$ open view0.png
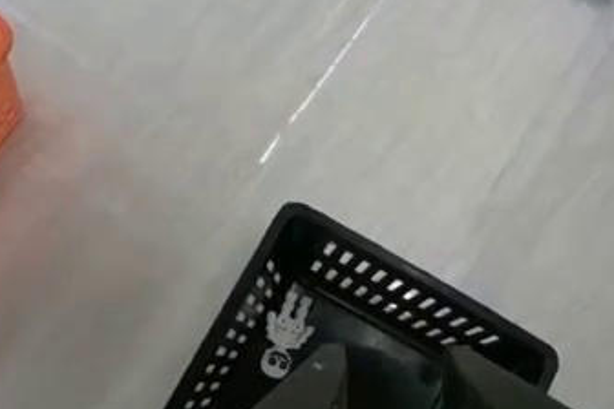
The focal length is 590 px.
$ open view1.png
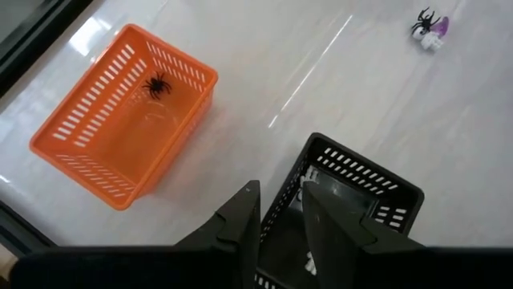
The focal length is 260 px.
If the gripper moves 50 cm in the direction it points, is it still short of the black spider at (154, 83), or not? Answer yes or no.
no
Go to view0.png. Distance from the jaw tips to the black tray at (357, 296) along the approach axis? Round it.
13 cm
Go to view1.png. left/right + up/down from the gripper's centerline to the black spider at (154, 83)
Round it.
left: 13 cm; up: 2 cm
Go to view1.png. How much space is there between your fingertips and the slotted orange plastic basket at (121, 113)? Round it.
26 cm
